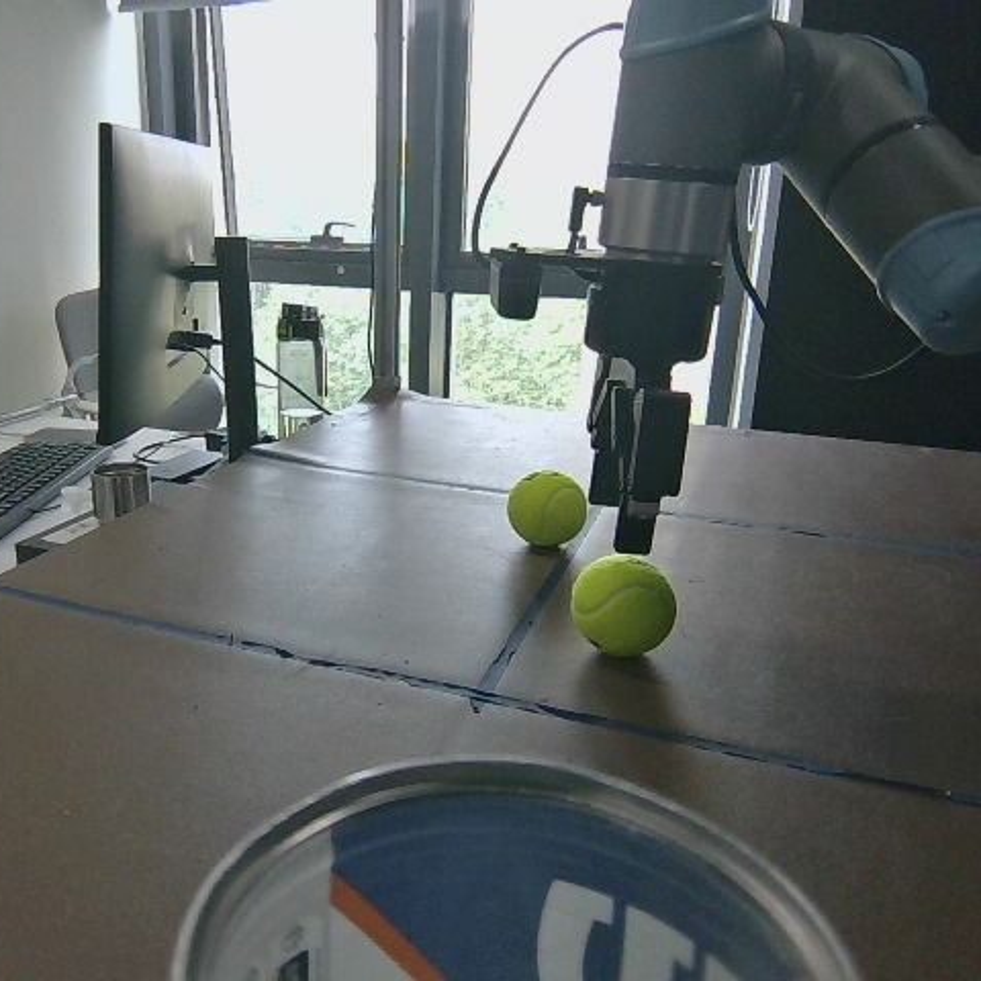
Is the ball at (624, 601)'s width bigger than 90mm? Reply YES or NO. NO
